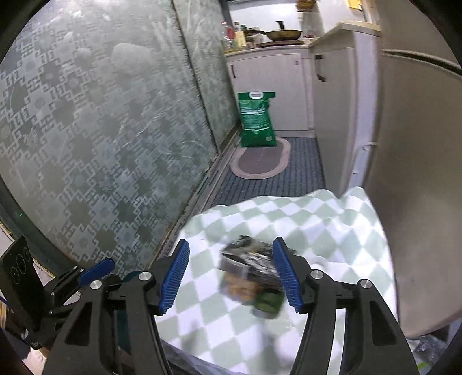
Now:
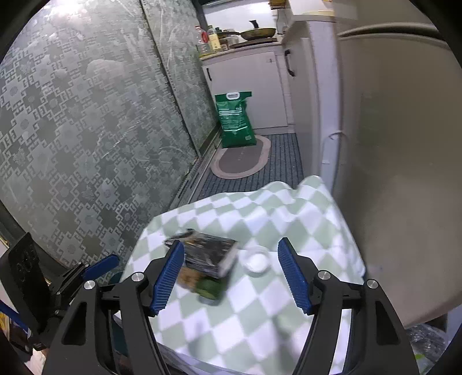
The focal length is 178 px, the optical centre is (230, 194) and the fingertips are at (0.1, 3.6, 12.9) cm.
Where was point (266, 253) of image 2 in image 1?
[323, 264]
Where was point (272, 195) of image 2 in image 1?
[323, 204]
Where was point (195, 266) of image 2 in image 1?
[258, 279]
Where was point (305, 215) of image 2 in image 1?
[358, 226]
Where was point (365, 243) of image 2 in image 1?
[394, 255]
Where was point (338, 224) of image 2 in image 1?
[384, 237]
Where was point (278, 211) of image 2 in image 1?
[334, 221]
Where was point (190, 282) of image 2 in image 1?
[247, 295]
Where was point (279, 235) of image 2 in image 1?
[336, 245]
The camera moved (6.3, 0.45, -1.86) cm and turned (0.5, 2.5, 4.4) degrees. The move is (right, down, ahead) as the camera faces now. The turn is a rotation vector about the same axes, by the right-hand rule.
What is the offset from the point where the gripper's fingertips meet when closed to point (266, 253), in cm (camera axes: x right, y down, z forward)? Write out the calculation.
In image 1: (323, 264)
Lens distortion: too large to triangulate
Depth ~ 19.8 cm
Right of the camera ~ 4.2 cm
Down from the camera ~ 7.0 cm
Offset = (right, down, depth) - fingertips = (4.2, 7.0, 19.8) - (0.1, 3.6, 12.9) = (4.1, 3.4, 6.9) cm
Between the fingers? no
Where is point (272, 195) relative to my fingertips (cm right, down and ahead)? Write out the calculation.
In image 1: (323, 204)
Lens distortion: too large to triangulate
Depth ~ 25.1 cm
Right of the camera = (x - centre x) * depth / focal length = (272 - 230) * 25.1 / 178 = 5.9 cm
Down from the camera = (y - centre y) * depth / focal length = (195 - 194) * 25.1 / 178 = 0.1 cm
Offset = (right, down, depth) - fingertips = (5.9, 0.1, 25.1) - (0.1, 3.6, 12.9) = (5.8, -3.5, 12.2) cm
Between the fingers? no
